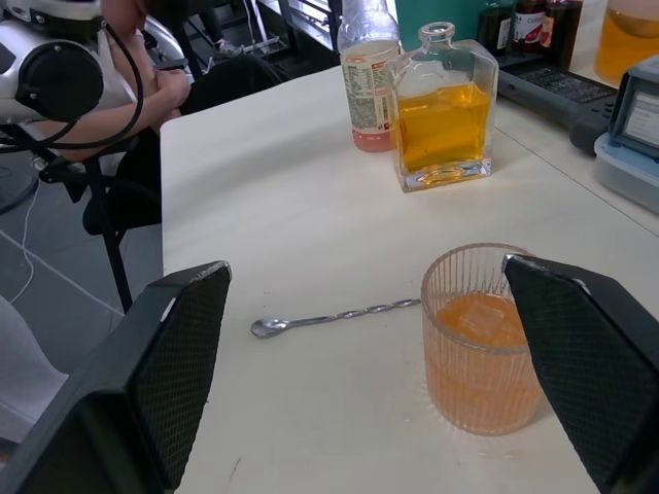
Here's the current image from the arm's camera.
depth of point column 237, row 64
around 112.1 centimetres
depth of point column 366, row 292
around 32.4 centimetres
depth of point column 644, row 268
around 29.3 centimetres
